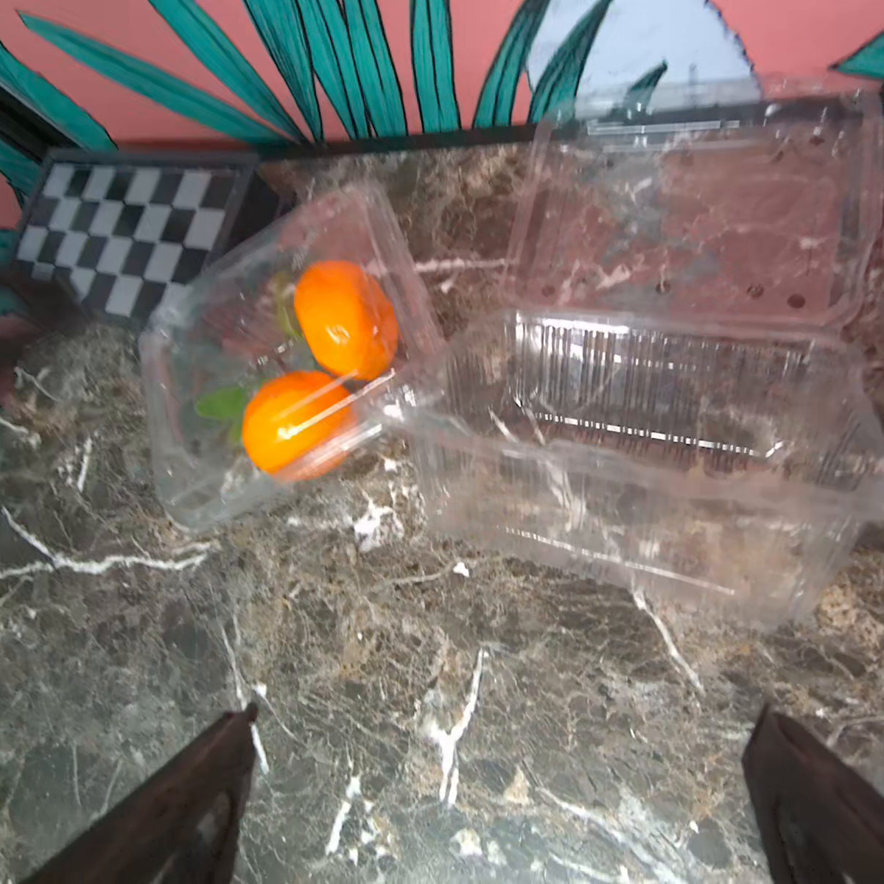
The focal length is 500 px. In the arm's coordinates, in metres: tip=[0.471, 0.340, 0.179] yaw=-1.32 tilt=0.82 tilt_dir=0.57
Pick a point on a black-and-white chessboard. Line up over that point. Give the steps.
Black-and-white chessboard: pixel (130, 222)
Spot straight below the gripper: (607, 668)
Offset right in the picture ≈ -0.334 m
Offset up in the picture ≈ 0.286 m
Picture right, in the arm's axes = (cos(yaw), sin(yaw)) = (cos(-1.32), sin(-1.32)) = (0.248, -0.969)
Picture up, in the arm's axes = (-sin(yaw), cos(yaw)) = (0.969, 0.248)
Move = offset right × picture right + offset up × picture up = -0.334 × (0.248, -0.969) + 0.286 × (0.969, 0.248) = (0.194, 0.395) m
Goal = tip + move = (0.471, 0.340) + (0.194, 0.395) = (0.665, 0.735) m
Length of the move = √(0.194² + 0.395²) = 0.440 m
Lined up before moving (within 0.02 m)? 0.440 ≥ 0.02, so no
